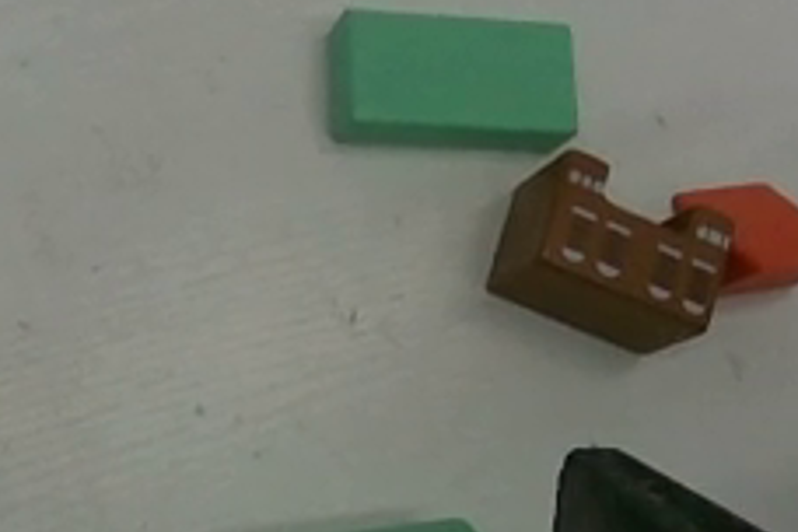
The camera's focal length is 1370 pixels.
right or left: where does the brown block at x=610, y=253 have to go to get to the green flat block at x=453, y=78?
A) left
B) right
A
With the red wedge at x=764, y=232 as the goal, is the required motion of the brown block at x=610, y=253 to the left or to the right in the image?
A) right
B) left
A
In the image, going from the red wedge at x=764, y=232 to the green flat block at x=453, y=78, is the direction up or down?
A) down
B) up
B
For moving the green flat block at x=453, y=78 to the brown block at x=610, y=253, state the direction in the image: up or down.
A) down
B) up
A
I'm curious, is the green flat block at x=453, y=78 wider than 0.51 inches?
A) Yes
B) No
A
